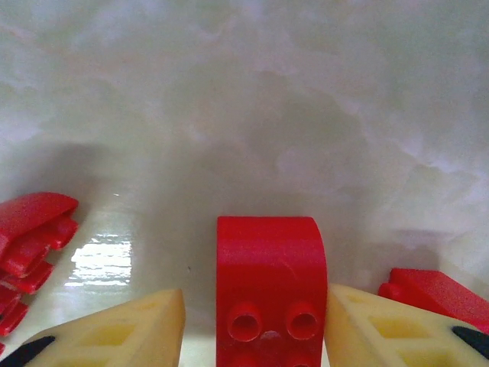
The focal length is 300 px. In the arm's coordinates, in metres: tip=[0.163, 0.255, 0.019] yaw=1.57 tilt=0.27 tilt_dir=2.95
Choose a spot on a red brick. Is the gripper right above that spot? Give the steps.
Red brick: pixel (271, 284)
Going straight down, the gripper lands at: (252, 300)
Offset right in the image ≈ 0.005 m
Offset up in the image ≈ 0.012 m
Image right, in the arm's axes = (cos(yaw), sin(yaw)) = (cos(1.57), sin(1.57)) = (0.001, 1.000)
Image up, in the arm's axes = (-sin(yaw), cos(yaw)) = (-1.000, 0.001)
Move = offset right * image right + offset up * image up = 0.005 * (0.001, 1.000) + 0.012 * (-1.000, 0.001) = (-0.012, 0.005) m
New position = tip + move = (0.163, 0.255) + (-0.012, 0.005) = (0.151, 0.260) m
Length of the move = sqrt((-0.012)^2 + 0.005^2) = 0.013 m
Lined up (within 0.02 m)? 0.013 < 0.02, so yes
